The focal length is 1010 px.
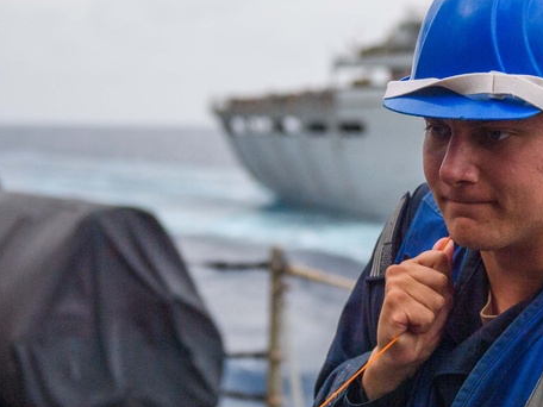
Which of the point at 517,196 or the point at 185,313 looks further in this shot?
the point at 185,313

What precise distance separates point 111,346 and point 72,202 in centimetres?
80

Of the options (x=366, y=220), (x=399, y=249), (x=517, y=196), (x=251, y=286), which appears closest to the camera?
(x=517, y=196)

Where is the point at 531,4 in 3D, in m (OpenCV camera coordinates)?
(0.34, -0.26, 1.32)

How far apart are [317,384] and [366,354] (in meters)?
0.14

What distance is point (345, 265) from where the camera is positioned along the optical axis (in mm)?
28380

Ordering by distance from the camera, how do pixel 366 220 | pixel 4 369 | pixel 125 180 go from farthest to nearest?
pixel 125 180, pixel 366 220, pixel 4 369

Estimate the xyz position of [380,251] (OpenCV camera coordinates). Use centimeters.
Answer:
(18, 8, 166)

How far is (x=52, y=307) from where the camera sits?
14.3ft

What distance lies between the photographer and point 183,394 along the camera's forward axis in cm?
454

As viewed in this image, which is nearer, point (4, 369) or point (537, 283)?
point (537, 283)

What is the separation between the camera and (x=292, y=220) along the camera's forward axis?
40020 mm

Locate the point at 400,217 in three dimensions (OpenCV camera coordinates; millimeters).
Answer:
(216, 23, 1675)

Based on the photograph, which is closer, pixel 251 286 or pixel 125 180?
pixel 251 286

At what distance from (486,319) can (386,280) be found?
16 centimetres

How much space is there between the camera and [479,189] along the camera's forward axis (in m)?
1.31

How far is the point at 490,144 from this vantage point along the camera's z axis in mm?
1310

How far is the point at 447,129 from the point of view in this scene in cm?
137

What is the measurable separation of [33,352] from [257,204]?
46.6 m

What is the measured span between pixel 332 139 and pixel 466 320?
3070 centimetres

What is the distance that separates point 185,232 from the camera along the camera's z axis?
3919 centimetres

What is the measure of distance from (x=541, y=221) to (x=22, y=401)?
333 centimetres

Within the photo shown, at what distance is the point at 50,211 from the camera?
4.78 metres
